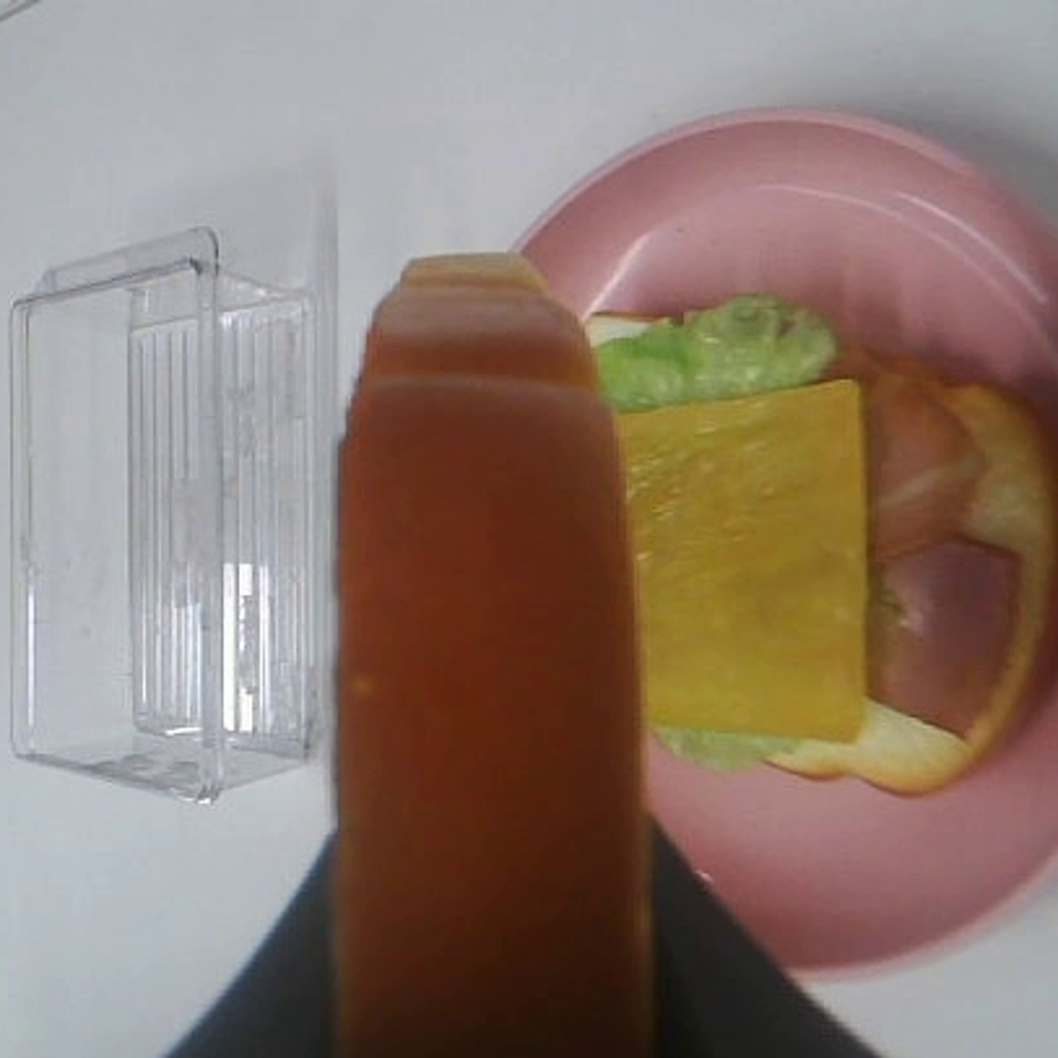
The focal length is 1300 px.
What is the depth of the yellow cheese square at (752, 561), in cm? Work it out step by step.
Actual span ~ 8.2 cm
Edges: (738, 401), (768, 733)
Span in pixels = sqrt((768 - 738)**2 + (733 - 401)**2) = 333 px
Distance from the camera = focal length * actual span / span in pixels = 1300 * 8.2 / 333 = 32.0 cm
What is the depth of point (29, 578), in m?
0.565
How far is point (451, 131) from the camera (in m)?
0.436
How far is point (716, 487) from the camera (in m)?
0.326
